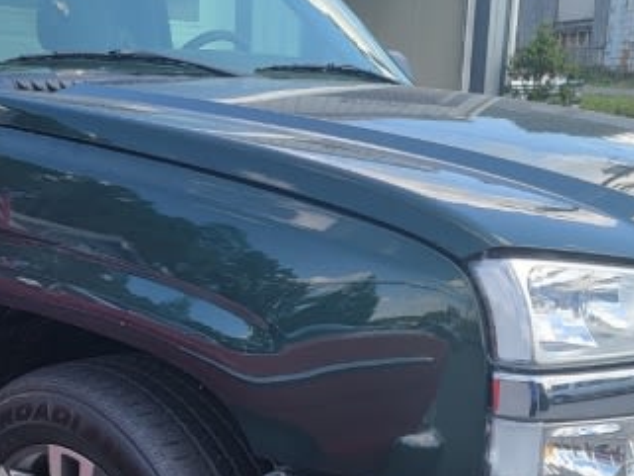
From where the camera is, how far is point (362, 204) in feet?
5.64

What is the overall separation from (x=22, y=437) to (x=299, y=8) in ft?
6.04

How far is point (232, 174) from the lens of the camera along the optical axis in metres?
1.86

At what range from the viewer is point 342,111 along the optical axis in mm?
2374

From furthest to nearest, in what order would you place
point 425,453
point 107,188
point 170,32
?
point 170,32, point 107,188, point 425,453

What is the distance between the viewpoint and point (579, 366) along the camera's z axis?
161 centimetres

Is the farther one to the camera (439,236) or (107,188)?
(107,188)

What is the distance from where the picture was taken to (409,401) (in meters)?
1.60

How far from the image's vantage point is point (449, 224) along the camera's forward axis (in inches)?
64.9

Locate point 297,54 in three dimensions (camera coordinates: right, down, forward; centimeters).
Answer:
(-6, -50, 325)

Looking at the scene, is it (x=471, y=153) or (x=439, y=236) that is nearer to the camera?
(x=439, y=236)

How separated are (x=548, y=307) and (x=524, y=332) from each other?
63mm

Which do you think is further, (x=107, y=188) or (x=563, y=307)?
(x=107, y=188)

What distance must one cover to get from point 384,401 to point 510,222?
313 mm

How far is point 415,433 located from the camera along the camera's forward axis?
1.59m

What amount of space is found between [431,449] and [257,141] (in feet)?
2.05

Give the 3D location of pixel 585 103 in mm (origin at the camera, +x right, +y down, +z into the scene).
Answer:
(4417, -2182, 20196)

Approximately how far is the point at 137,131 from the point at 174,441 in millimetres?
546

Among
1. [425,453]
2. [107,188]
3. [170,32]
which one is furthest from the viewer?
[170,32]

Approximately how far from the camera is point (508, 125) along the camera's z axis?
2.43 m

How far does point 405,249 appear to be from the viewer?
5.43 feet

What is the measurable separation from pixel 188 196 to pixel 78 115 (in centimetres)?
35

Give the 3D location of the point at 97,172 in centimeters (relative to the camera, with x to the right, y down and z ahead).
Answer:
(-38, -11, 200)
